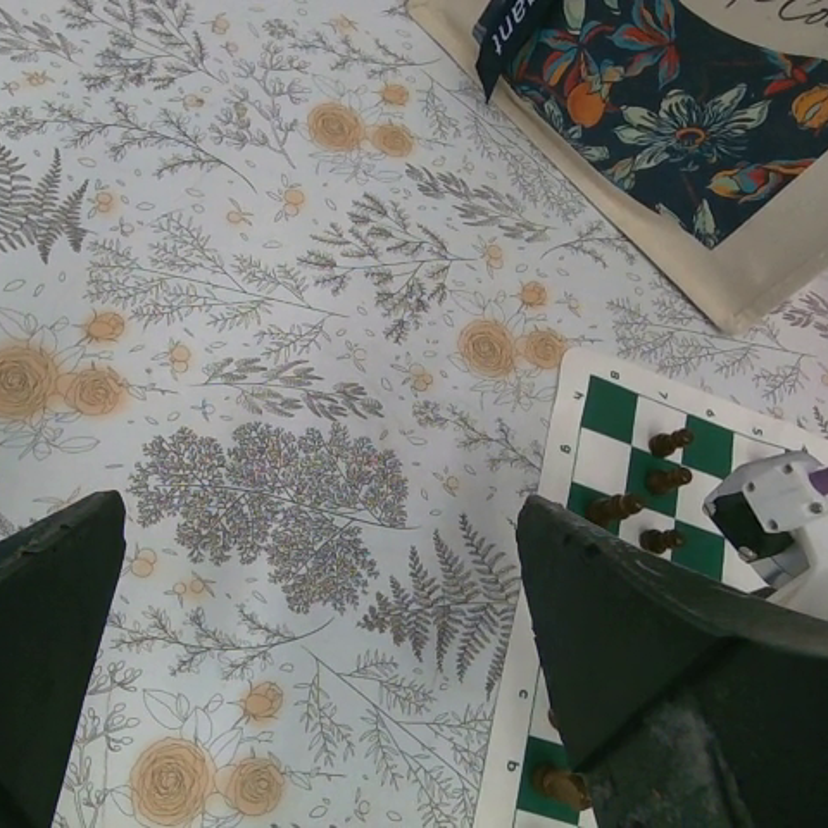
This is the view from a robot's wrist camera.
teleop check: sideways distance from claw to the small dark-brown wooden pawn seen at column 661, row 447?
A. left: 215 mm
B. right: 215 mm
B.
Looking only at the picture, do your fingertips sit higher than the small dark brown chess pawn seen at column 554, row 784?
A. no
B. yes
B.
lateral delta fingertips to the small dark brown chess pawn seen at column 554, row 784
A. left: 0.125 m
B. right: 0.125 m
B.
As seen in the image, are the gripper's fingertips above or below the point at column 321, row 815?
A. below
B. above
B.
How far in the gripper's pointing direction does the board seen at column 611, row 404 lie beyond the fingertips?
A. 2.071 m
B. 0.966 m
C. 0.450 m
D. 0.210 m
D.
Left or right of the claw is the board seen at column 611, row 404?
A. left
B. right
B.
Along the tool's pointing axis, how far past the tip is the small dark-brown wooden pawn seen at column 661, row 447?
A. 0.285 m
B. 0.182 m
B.
